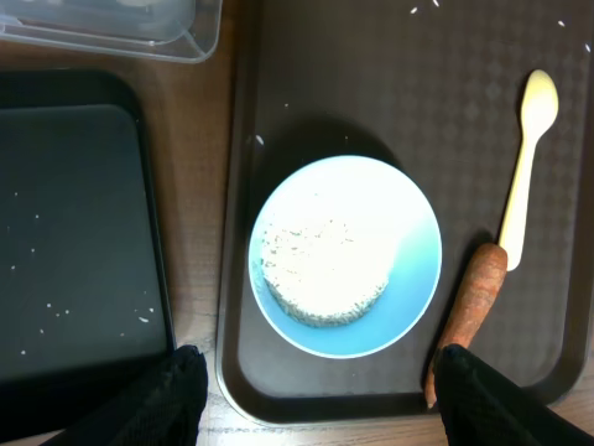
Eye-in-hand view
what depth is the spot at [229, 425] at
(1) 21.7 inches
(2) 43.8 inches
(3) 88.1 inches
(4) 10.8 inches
(4)
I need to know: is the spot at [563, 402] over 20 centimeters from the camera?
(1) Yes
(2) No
(1)
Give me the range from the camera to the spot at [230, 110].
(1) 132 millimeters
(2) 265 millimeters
(2)
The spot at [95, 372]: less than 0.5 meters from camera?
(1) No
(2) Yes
(2)
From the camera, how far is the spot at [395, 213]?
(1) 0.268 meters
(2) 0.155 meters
(1)
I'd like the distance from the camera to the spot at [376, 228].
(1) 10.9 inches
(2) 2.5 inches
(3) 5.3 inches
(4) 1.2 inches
(1)
